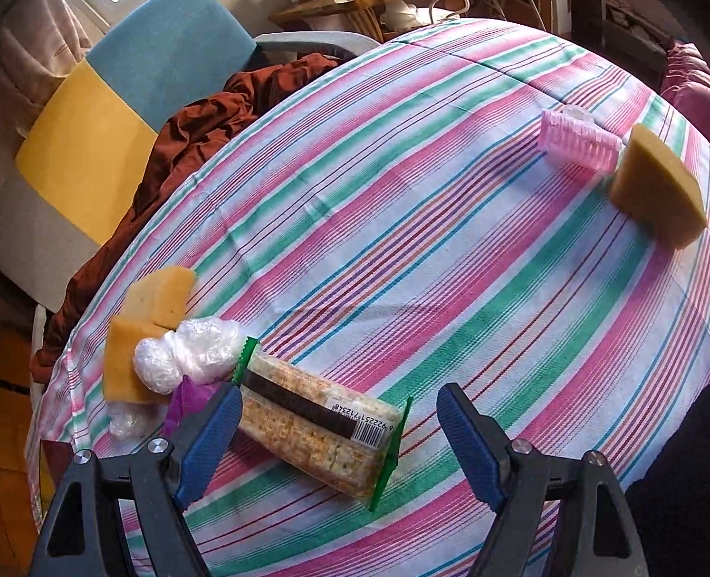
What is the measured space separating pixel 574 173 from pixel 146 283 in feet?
1.157

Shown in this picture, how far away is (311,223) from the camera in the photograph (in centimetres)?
21.1

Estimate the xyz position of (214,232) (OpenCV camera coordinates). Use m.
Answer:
(-0.131, -0.054, 0.247)

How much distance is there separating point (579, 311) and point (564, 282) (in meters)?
0.019

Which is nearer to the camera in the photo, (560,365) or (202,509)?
(560,365)

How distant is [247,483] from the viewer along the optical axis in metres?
0.146

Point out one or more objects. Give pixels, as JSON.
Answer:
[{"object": "sponge wedge", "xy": [659, 196]}, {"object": "pink roller", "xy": [578, 139]}]

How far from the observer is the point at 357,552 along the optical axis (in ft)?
0.362

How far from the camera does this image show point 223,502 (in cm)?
14.4

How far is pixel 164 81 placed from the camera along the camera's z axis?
1.654 feet

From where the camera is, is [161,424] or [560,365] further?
[161,424]

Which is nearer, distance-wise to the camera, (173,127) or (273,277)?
(273,277)

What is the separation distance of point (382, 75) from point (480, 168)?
0.193 meters

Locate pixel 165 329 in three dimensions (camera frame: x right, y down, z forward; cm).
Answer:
(-13.8, 2.8, 17.9)

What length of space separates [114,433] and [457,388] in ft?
0.819

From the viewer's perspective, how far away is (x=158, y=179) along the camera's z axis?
38.3cm

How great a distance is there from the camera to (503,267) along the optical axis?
15.3 centimetres

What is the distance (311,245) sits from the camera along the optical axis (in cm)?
20.4
